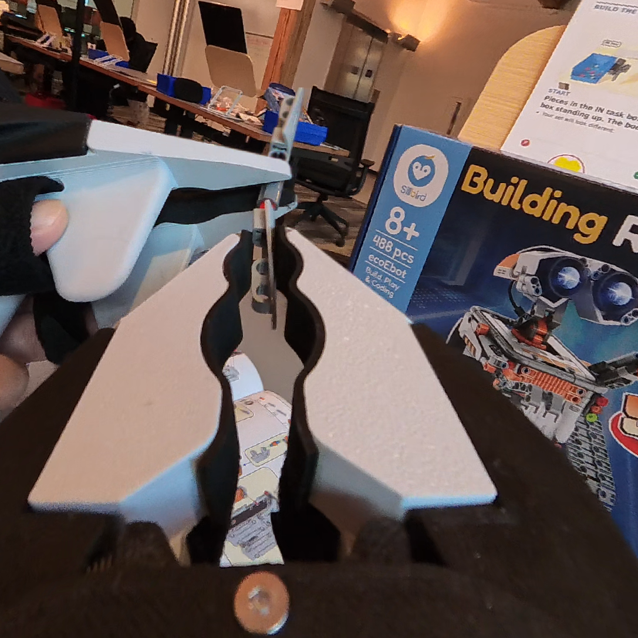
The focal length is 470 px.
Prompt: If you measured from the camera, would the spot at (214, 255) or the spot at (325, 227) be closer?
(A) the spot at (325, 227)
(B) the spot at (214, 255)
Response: (B)

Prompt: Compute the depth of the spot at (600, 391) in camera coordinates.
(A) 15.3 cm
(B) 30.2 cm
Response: (B)

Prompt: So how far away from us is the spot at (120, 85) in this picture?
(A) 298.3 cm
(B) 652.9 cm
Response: (A)

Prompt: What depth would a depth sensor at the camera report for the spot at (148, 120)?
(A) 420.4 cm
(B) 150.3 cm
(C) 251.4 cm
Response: (A)

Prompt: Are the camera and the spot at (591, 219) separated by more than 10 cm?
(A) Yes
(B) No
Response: (A)

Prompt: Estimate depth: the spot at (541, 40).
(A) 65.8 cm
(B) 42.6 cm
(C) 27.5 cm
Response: (B)

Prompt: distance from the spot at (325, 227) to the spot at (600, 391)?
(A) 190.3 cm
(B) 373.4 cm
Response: (B)

